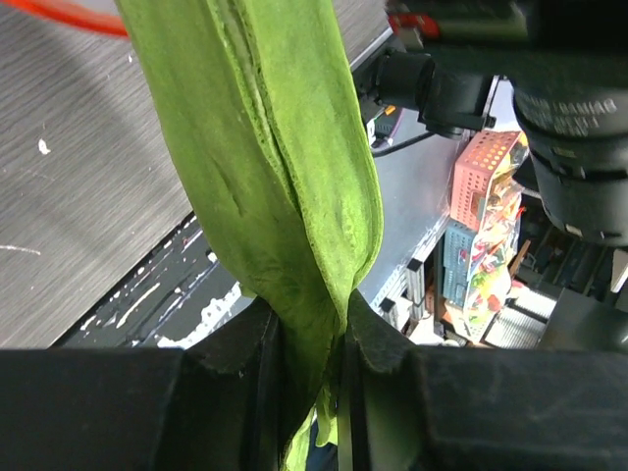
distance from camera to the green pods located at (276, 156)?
About 9.2 centimeters.
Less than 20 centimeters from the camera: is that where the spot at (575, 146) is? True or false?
True
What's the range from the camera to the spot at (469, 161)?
Looks like 83.4 centimeters.
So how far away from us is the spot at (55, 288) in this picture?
I'd say 27.5 centimeters.
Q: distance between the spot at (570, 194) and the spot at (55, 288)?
approx 32.0 centimeters
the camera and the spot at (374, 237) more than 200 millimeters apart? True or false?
False
